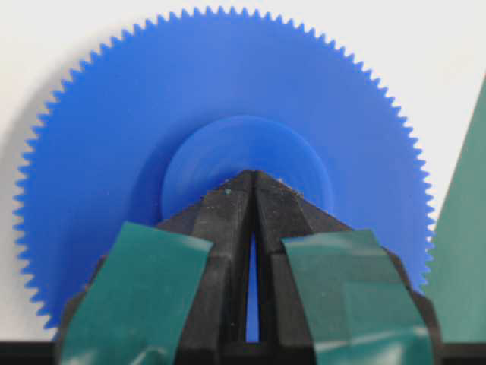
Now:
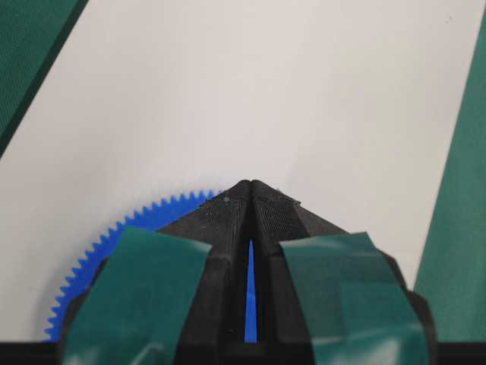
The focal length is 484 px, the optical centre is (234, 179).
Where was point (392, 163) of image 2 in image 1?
[453, 110]
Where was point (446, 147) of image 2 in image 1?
out of view
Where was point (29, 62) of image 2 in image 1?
out of view
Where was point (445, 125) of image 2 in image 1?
out of view
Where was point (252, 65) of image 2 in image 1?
out of view
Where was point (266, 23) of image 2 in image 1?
out of view
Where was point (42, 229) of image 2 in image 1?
out of view
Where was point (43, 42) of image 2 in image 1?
out of view
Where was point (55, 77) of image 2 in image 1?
out of view
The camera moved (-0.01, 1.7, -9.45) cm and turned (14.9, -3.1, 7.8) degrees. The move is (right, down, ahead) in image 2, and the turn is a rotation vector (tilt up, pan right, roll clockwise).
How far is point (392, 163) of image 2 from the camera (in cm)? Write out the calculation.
In image 1: (453, 110)
Lens distortion: small
Corrected for the turn = (453, 110) rotated by (-14.9, 3.1, -7.8) degrees = (480, 205)
Parallax in x = 480 - 392 = 88 px
Pixels from centre = 480 - 234 = 246 px
Depth = (focal length * move right - pixels from centre * move ahead) / parallax = (484 * (-0.01) - 246 * (-9.45)) / 88 = (-4.84 - (-2324.7)) / 88 = 2319.86 / 88 = 26.4 cm
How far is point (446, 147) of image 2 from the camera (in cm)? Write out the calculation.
In image 1: out of view, so can't triangulate
Depth ~ 27.0 cm
